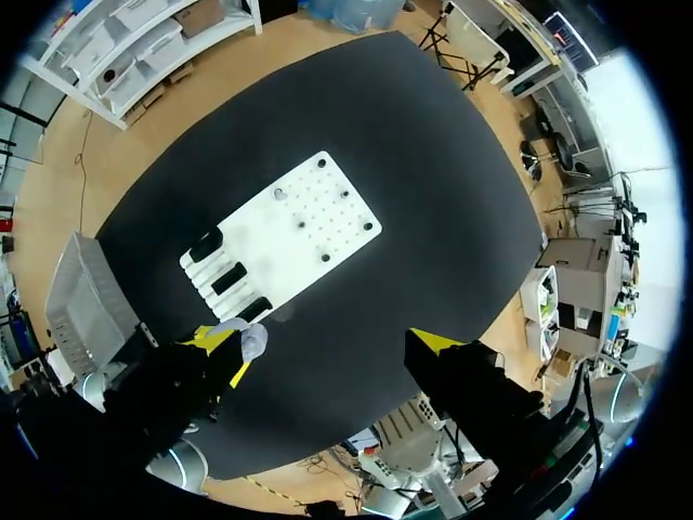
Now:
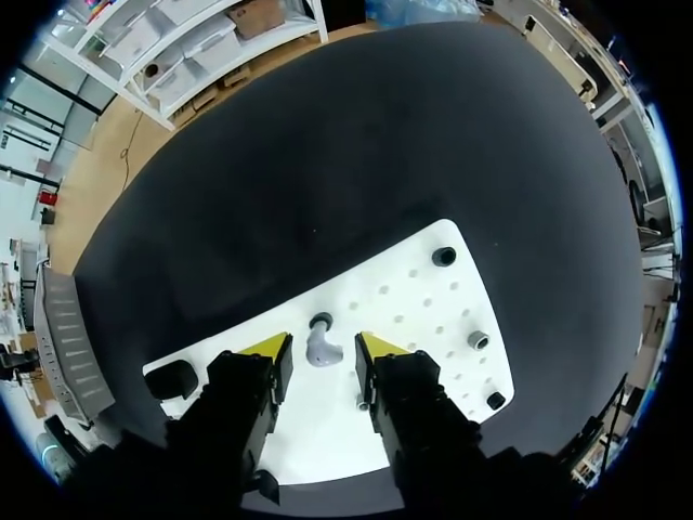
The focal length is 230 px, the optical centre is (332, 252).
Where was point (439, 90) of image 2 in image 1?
[324, 95]
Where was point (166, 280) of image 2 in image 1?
[197, 199]
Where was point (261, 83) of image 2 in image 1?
[237, 100]
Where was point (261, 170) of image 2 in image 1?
[245, 142]
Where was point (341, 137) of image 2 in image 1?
[278, 125]
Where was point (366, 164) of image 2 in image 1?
[289, 135]
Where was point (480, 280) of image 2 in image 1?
[341, 171]
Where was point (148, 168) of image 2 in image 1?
[173, 147]
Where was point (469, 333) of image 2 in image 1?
[340, 192]
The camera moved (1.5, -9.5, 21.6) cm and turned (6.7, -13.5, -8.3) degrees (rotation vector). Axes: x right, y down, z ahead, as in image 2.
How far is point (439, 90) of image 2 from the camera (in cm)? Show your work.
Same point in image 1: (324, 95)
Lens distortion: too large to triangulate
Estimated depth ≈ 14.1 cm
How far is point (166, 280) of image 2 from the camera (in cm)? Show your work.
Same point in image 1: (197, 199)
Lens distortion: too large to triangulate
Estimated depth ≈ 15.7 cm
